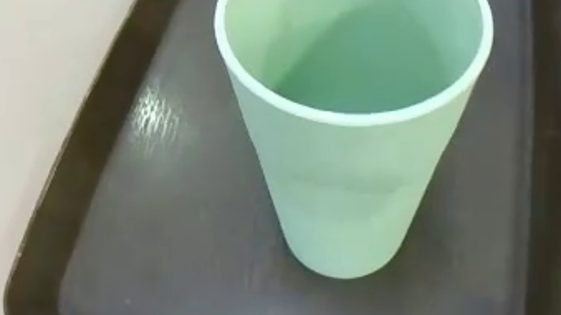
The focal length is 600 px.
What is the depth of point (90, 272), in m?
0.31
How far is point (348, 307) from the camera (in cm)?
30.3
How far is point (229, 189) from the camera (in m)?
0.33
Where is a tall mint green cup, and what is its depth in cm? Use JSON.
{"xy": [353, 32], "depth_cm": 24.2}
